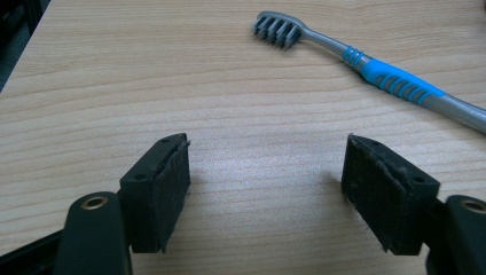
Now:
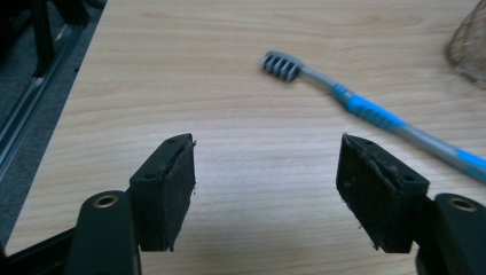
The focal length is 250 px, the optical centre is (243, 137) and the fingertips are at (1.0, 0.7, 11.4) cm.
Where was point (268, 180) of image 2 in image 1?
[262, 173]
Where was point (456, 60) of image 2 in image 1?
out of view
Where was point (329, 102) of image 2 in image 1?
[340, 71]
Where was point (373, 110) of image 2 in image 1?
[397, 78]
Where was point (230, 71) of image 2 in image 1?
[215, 39]
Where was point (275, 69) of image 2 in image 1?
[270, 32]
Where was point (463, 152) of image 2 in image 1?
out of view
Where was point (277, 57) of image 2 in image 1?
[272, 18]
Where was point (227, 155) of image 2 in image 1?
[208, 142]
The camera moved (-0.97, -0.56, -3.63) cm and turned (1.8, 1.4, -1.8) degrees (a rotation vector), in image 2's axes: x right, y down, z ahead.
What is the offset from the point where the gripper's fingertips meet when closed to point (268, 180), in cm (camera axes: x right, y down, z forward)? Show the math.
In image 1: (262, 173)
Lens distortion: small
Corrected for the turn = (262, 173) rotated by (-1.8, -1.4, 1.8) degrees = (255, 181)
Disparity in x = 255 − 268 = -13 px
Pixels from centre = 255 − 243 = 12 px
Depth = (focal length × move right − pixels from centre × move ahead) / disparity = (250 × (-0.97) − 12 × (-3.63)) / (-13) = (-242.5 − (-43.56)) / (-13) = -198.94 / (-13) = 15.3 cm
Right of the camera = (x − centre x) × depth / focal length = (268 − 243) × 15.3 / 250 = 1.5 cm
Down from the camera = (y − centre y) × depth / focal length = (180 − 137) × 15.3 / 250 = 2.6 cm
From the fingertips = (right, down, depth) − fingertips = (1.5, 2.6, 15.3) − (1.0, 0.7, 11.4) = (0.5, 1.9, 3.9) cm
Between the fingers? no
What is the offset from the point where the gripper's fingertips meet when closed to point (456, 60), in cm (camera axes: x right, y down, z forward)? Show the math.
In image 1: out of view, so can't triangulate
Estimated depth ≈ 19.6 cm
Right of the camera ≈ 17.0 cm
Down from the camera ≈ -6.2 cm
From the fingertips = (right, down, depth) − fingertips = (17.0, -6.2, 19.6) − (1.0, 0.7, 11.4) = (16.0, -6.9, 8.2) cm
Between the fingers? no
